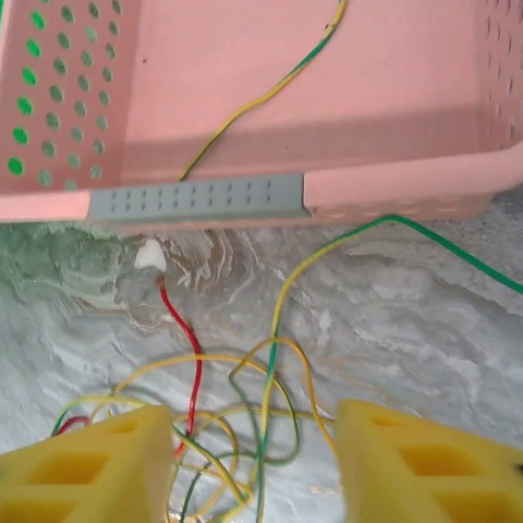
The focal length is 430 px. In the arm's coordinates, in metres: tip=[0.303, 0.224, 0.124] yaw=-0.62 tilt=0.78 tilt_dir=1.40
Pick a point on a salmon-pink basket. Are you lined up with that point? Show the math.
Salmon-pink basket: at (429, 108)
Spot straight below the gripper: (346, 393)
Gap right in the image ≈ 0.048 m
Gap up in the image ≈ 0.125 m
Image right, in the arm's axes = (cos(yaw), sin(yaw)) = (cos(-0.62), sin(-0.62)) = (0.814, -0.581)
Image up, in the arm's axes = (-sin(yaw), cos(yaw)) = (0.581, 0.814)
Move = gap right · image right + gap up · image up = 0.048 · (0.814, -0.581) + 0.125 · (0.581, 0.814) = (0.112, 0.074) m
Target = tip + move = (0.303, 0.224) + (0.112, 0.074) = (0.415, 0.298) m
Length of the move = √(0.112² + 0.074²) = 0.134 m
Lined up (within 0.02 m)? 0.134 ≥ 0.02, so no
